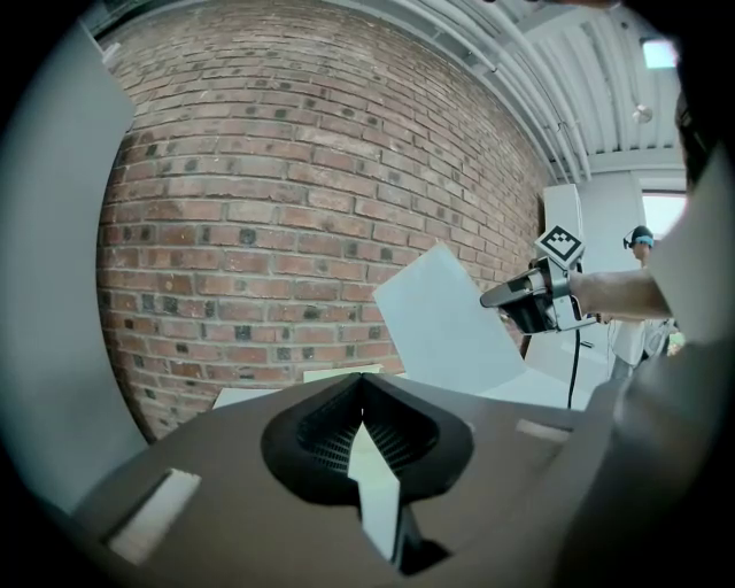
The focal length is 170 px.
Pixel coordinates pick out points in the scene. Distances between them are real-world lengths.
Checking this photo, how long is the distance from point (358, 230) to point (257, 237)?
256 mm

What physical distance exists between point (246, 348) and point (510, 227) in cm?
128.5

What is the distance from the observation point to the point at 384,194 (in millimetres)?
464

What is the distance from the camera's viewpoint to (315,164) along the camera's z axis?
38.1 centimetres

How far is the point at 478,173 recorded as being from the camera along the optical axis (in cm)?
61.4

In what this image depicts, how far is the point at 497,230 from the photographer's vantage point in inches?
27.96

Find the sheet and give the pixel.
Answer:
(442, 326)

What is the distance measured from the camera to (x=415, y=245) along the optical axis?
1.734 feet

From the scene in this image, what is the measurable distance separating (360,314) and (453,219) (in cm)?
48.6

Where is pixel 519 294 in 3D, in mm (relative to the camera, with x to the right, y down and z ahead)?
(238, 5, 214)

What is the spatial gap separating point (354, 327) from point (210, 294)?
38.7cm

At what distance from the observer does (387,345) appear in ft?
1.795

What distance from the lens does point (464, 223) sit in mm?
606

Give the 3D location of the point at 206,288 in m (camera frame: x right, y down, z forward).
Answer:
(-0.380, -0.006, 0.330)

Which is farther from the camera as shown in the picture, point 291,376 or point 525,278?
point 291,376

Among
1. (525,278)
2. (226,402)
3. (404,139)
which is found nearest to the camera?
(525,278)

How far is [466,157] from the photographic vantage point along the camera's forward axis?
57.6cm

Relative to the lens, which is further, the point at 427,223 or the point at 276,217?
the point at 427,223
